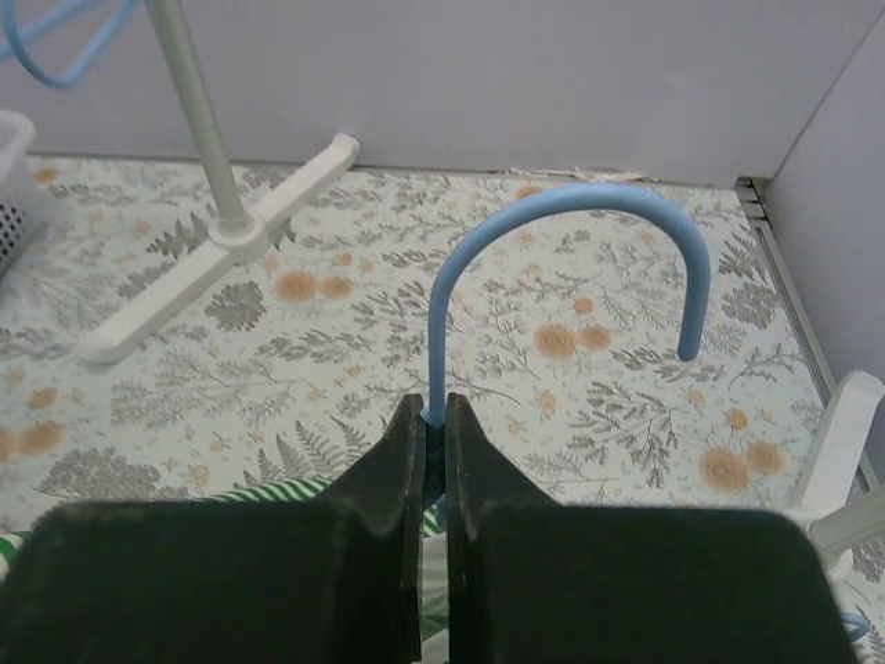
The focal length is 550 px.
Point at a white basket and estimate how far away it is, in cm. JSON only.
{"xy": [22, 210], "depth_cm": 53.9}
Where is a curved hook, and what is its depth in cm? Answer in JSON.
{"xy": [638, 201], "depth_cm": 9.8}
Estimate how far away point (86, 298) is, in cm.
52.9
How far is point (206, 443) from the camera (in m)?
0.450
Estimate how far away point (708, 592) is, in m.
0.031
